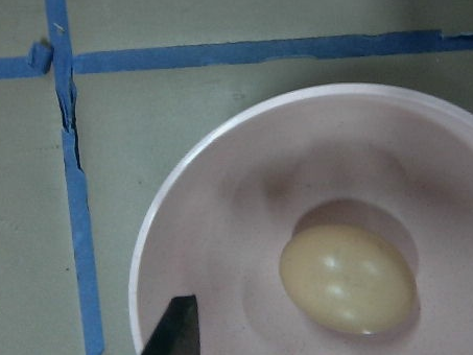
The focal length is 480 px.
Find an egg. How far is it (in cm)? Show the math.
Location: (351, 282)
Edges: (281, 279), (414, 279)
Span in the image = 414 - 281 = 133 px
Real span ≈ 5.6 cm
Depth = focal length · real span / span in the image = 480 · 5.6 / 133 = 20.2 cm
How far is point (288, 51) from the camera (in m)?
0.220
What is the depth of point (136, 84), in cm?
22.5
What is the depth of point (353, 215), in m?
0.224
